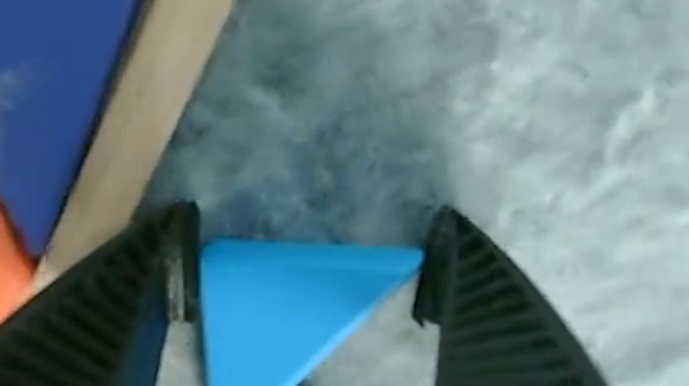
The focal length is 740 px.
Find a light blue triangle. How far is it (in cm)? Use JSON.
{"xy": [282, 305], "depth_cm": 10.8}
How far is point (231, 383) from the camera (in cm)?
10.9
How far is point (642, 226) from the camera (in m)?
0.118
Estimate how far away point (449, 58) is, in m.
0.112
